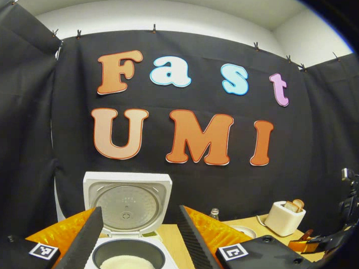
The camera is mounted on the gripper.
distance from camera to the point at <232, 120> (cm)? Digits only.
92.1

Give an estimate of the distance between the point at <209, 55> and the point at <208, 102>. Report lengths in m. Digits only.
0.376

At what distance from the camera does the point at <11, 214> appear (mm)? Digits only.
311

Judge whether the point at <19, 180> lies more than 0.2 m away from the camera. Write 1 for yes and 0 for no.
1

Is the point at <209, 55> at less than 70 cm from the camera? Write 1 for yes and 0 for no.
0

